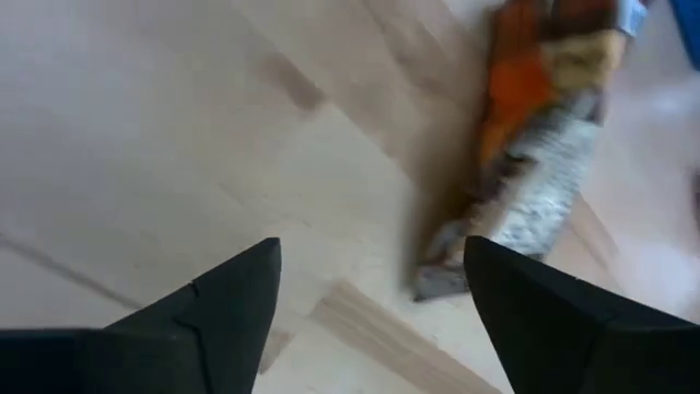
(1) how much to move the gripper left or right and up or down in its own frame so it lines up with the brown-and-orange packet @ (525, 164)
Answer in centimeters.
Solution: Move the gripper 5.1 cm to the right and 2.2 cm up.
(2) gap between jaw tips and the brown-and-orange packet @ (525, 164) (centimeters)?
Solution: About 6.1 cm straight-line.
